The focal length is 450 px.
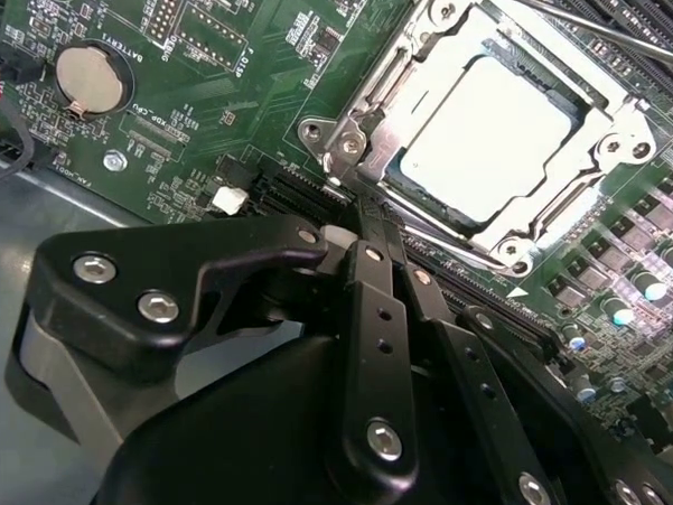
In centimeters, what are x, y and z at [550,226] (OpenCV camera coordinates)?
(7.5, -0.9, 15.4)

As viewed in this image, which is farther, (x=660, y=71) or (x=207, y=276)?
(x=660, y=71)

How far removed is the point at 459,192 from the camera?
147 millimetres

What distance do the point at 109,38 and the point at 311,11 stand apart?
2.46 inches

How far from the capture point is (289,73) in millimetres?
137

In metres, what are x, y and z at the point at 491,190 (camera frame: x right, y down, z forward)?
(0.051, -0.020, 0.147)

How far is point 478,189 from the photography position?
147 mm

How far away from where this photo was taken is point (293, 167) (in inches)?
6.02

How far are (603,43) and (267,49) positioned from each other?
100mm

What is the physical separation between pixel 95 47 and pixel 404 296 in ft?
0.38

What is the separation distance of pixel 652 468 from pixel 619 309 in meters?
0.09

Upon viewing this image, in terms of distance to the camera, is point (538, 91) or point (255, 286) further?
point (538, 91)

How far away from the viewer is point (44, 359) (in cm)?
7.1

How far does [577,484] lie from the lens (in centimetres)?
8.2

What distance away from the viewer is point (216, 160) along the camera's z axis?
15.2 cm

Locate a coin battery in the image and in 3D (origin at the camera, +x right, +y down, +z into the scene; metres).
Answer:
(93, 76), at (-0.074, -0.054, 0.134)

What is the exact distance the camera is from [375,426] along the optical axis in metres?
0.07

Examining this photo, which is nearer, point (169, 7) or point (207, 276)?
point (207, 276)
